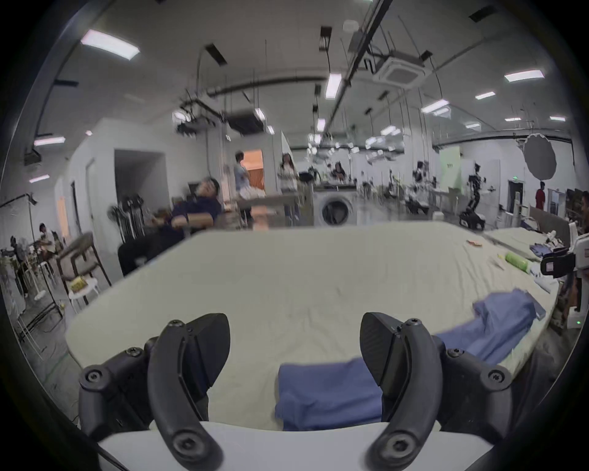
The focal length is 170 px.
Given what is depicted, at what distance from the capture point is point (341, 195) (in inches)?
84.82

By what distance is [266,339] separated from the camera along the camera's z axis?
32.5cm

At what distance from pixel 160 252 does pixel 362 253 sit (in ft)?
4.19

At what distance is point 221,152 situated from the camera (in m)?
6.03

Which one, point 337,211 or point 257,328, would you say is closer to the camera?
point 257,328

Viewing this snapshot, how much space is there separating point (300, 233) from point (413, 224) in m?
0.87

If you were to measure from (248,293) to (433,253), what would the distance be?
0.79 metres

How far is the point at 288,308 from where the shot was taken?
0.42 meters

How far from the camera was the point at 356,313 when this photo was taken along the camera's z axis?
38.1cm

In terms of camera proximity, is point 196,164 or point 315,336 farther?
point 196,164

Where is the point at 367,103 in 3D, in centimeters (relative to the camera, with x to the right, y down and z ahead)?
(379.5, -690.1, 684.7)

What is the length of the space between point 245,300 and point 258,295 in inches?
1.66

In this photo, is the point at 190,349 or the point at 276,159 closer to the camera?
the point at 190,349

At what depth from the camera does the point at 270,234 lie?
1.07 metres

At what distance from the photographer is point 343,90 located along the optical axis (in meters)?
3.74

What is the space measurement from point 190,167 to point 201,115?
191.8cm

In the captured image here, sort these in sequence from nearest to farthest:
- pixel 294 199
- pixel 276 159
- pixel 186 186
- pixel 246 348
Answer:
pixel 246 348 < pixel 294 199 < pixel 186 186 < pixel 276 159

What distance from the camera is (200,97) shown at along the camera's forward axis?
3.08m

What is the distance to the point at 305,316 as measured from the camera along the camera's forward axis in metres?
0.39

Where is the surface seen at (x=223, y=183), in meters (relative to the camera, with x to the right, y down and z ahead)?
(-2.872, -2.091, 6.384)

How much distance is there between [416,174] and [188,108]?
763.7 centimetres

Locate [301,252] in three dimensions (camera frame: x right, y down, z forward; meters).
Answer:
(0.030, 0.076, 0.765)

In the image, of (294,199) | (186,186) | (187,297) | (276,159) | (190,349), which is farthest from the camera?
(276,159)
